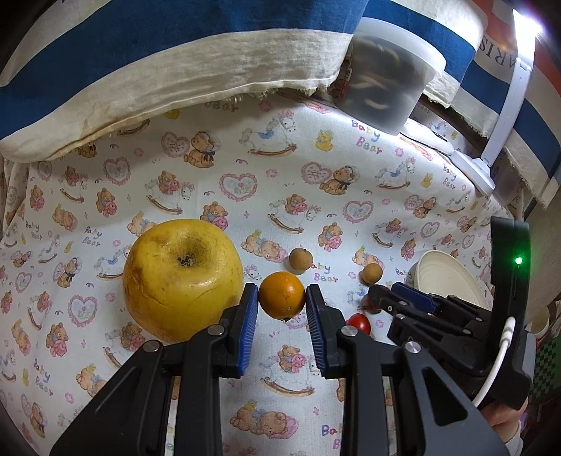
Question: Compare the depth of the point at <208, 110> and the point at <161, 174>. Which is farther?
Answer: the point at <161, 174>

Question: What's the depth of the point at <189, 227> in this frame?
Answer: 133mm

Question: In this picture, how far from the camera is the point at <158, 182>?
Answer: 188mm

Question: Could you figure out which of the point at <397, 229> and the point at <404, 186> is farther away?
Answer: the point at <397, 229>

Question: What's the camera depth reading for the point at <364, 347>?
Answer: 68mm

